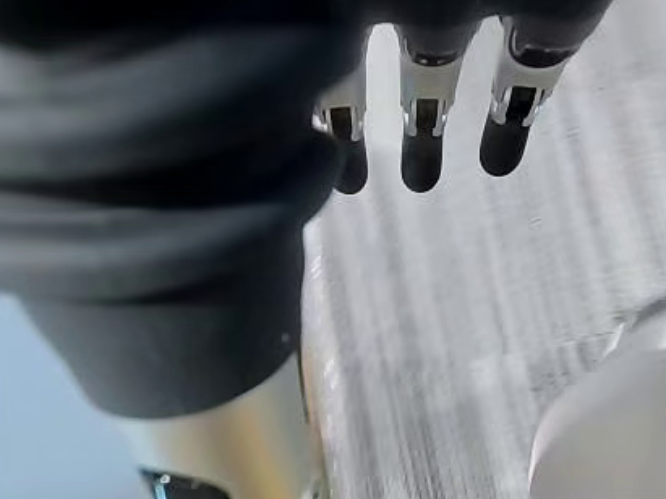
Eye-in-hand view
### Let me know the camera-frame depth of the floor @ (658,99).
The floor @ (658,99) is at a depth of 20.5 inches.

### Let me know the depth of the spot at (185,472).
The spot at (185,472) is at a depth of 3.0 inches.

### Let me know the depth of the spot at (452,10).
The spot at (452,10) is at a depth of 2.9 inches.

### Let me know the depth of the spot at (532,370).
The spot at (532,370) is at a depth of 22.2 inches.

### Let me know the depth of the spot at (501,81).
The spot at (501,81) is at a depth of 5.5 inches.

